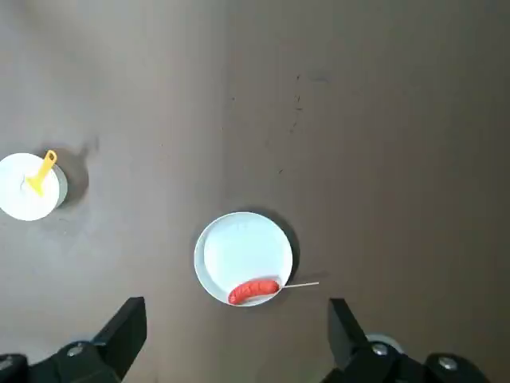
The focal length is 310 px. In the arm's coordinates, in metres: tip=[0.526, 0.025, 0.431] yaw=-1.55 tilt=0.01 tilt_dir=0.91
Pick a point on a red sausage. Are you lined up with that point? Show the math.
Red sausage: pixel (257, 287)
Spot straight below the gripper: (255, 197)
Gap right in the picture ~ 0.004 m
Gap up in the picture ~ -0.164 m
Picture right, in the arm's axes = (cos(yaw), sin(yaw)) = (cos(-1.55), sin(-1.55)) = (0.021, -1.000)
Picture up, in the arm's axes = (-sin(yaw), cos(yaw)) = (1.000, 0.021)
Move = gap right * picture right + gap up * picture up = 0.004 * (0.021, -1.000) + (-0.164) * (1.000, 0.021) = (-0.164, -0.007) m
Goal = tip + move = (0.526, 0.025) + (-0.164, -0.007) = (0.362, 0.018) m
Distance to move = sqrt((-0.164)**2 + (-0.007)**2) = 0.164 m
Lined up (within 0.02 m)? 0.164 >= 0.02, so no
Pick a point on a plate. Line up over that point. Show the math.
Plate: pixel (241, 247)
Spot straight below the gripper: (255, 197)
Gap right in the picture ~ -0.027 m
Gap up in the picture ~ -0.094 m
Picture right, in the arm's axes = (cos(yaw), sin(yaw)) = (cos(-1.55), sin(-1.55)) = (0.021, -1.000)
Picture up, in the arm's axes = (-sin(yaw), cos(yaw)) = (1.000, 0.021)
Move = gap right * picture right + gap up * picture up = -0.027 * (0.021, -1.000) + (-0.094) * (1.000, 0.021) = (-0.095, 0.025) m
Goal = tip + move = (0.526, 0.025) + (-0.095, 0.025) = (0.431, 0.050) m
Distance to move = sqrt((-0.095)**2 + 0.025**2) = 0.098 m
Lined up before moving (within 0.02 m)? 0.098 >= 0.02, so no
